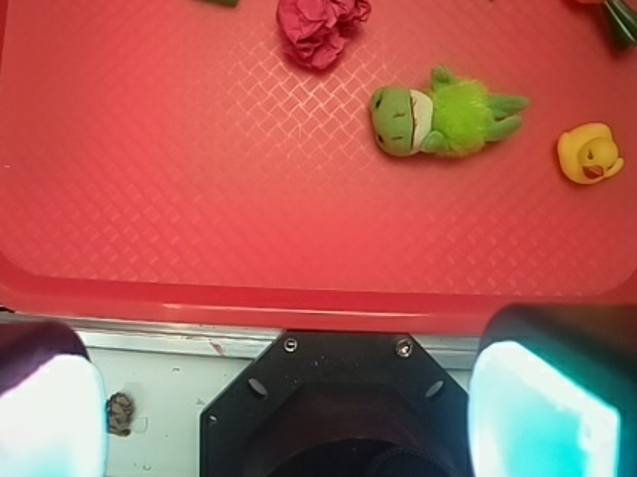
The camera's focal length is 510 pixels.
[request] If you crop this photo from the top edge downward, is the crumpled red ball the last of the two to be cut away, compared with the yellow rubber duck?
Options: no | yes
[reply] no
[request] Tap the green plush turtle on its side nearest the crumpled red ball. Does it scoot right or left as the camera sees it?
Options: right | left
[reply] right
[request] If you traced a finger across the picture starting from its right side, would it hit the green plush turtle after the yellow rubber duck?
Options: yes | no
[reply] yes
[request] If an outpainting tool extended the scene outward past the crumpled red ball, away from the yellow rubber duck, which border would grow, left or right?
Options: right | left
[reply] left
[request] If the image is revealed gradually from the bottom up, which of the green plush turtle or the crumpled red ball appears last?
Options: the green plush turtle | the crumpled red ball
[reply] the crumpled red ball
